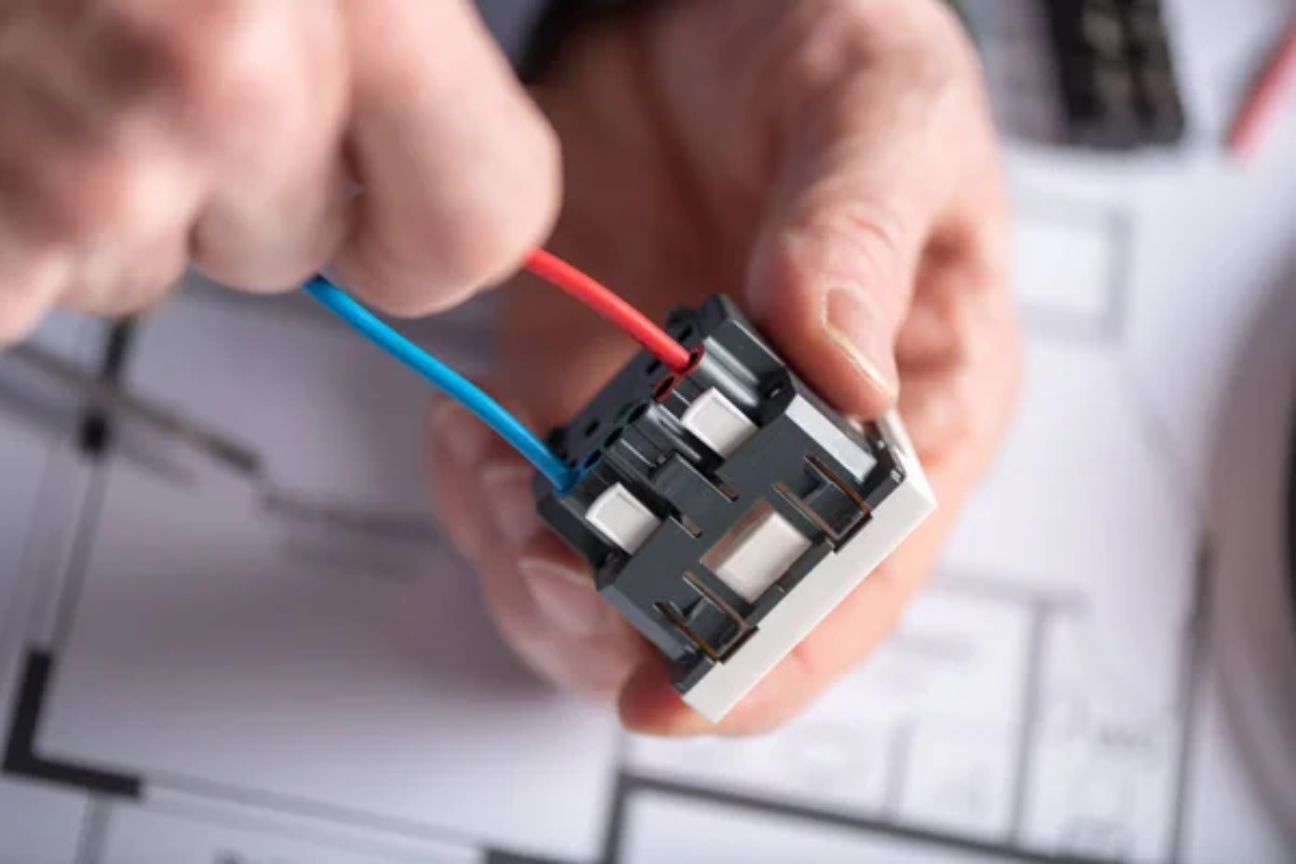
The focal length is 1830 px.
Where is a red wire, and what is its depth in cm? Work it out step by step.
Position in the image: (610, 307)
Edge pixels: (532, 253), (690, 363)
Apparent span = sqrt((690 - 532)^2 + (363 - 253)^2) = 193 px
Actual span: about 2.5 cm
Depth = focal length * actual span / apparent span = 1830 * 2.5 / 193 = 23.7 cm
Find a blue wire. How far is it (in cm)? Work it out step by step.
Position in the image: (443, 381)
Edge pixels: (312, 279), (573, 480)
Apparent span = sqrt((573 - 312)^2 + (480 - 279)^2) = 329 px
Actual span: about 4.4 cm
Depth = focal length * actual span / apparent span = 1830 * 4.4 / 329 = 24.5 cm
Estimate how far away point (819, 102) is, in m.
0.318
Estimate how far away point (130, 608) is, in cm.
31.9
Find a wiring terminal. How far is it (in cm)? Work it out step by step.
Position in the image: (726, 502)
Edge pixels: (640, 355), (804, 636)
Apparent span = sqrt((804 - 640)^2 + (636 - 355)^2) = 325 px
Actual span: about 4.3 cm
Depth = focal length * actual span / apparent span = 1830 * 4.3 / 325 = 24.2 cm
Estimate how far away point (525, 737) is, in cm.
32.2
